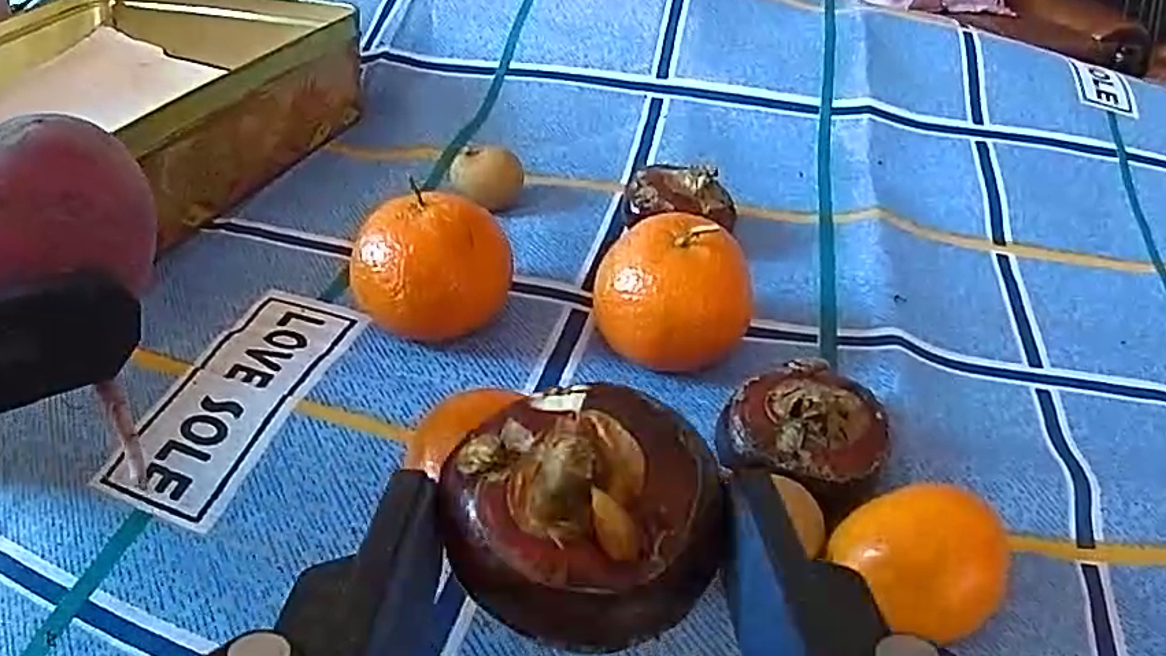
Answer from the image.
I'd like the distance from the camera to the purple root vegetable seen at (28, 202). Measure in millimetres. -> 116 mm.
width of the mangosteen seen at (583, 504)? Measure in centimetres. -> 3.7 cm.
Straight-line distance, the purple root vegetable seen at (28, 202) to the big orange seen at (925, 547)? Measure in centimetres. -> 17.8 cm.
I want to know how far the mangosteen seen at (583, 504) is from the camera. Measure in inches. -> 4.1 in.
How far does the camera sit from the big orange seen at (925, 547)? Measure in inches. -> 6.1 in.
